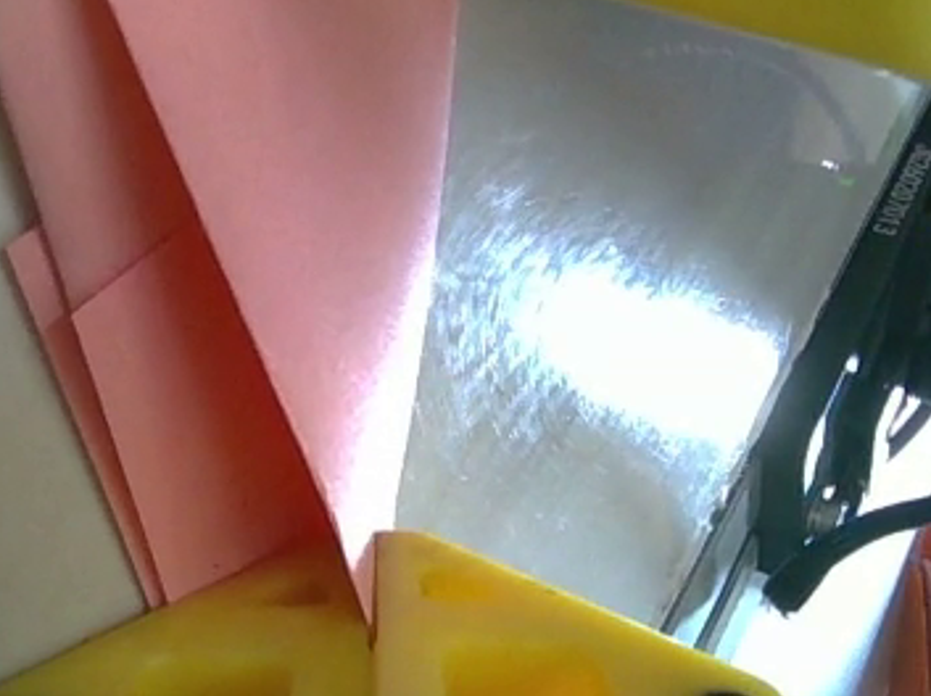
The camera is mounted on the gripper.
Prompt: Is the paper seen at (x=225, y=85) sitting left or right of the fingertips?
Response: Left.

